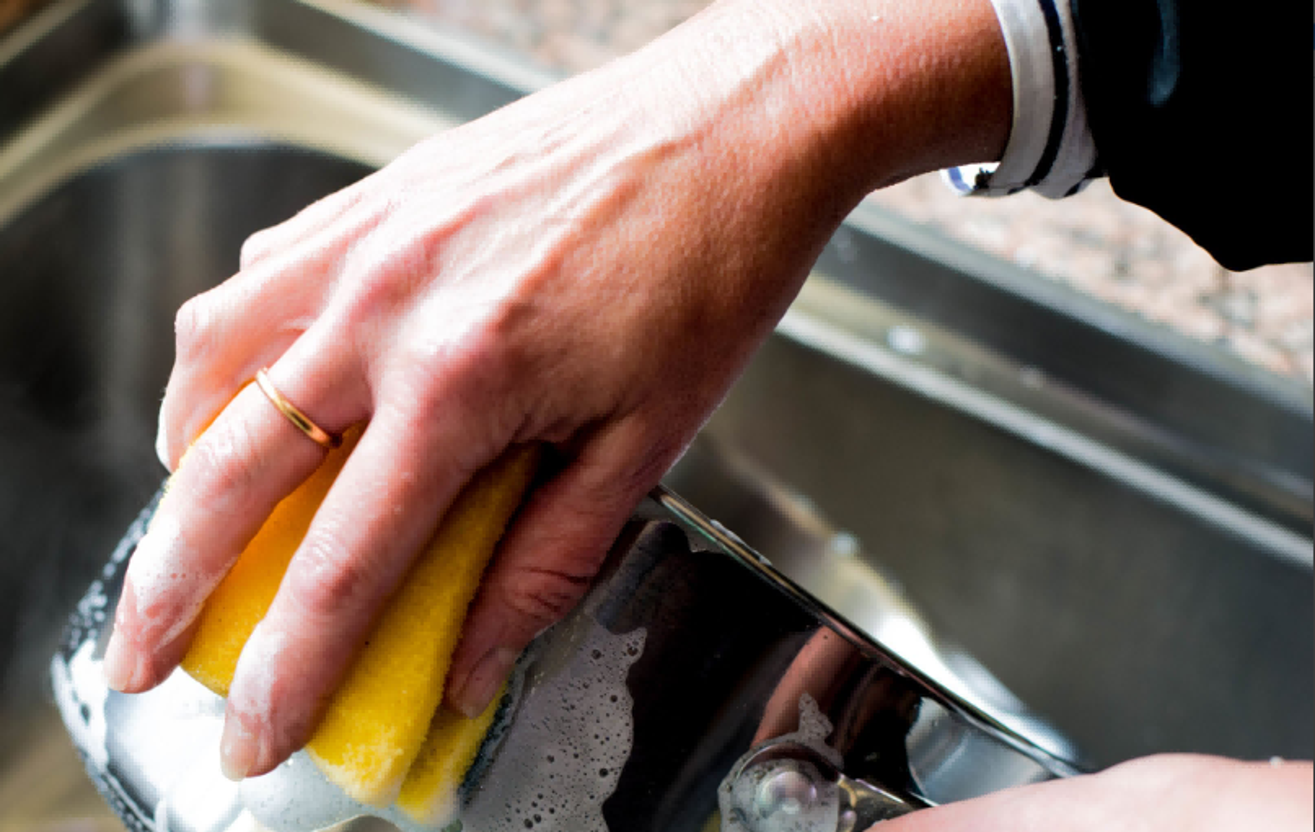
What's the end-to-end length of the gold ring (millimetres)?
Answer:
20
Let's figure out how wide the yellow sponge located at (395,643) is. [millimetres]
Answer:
74
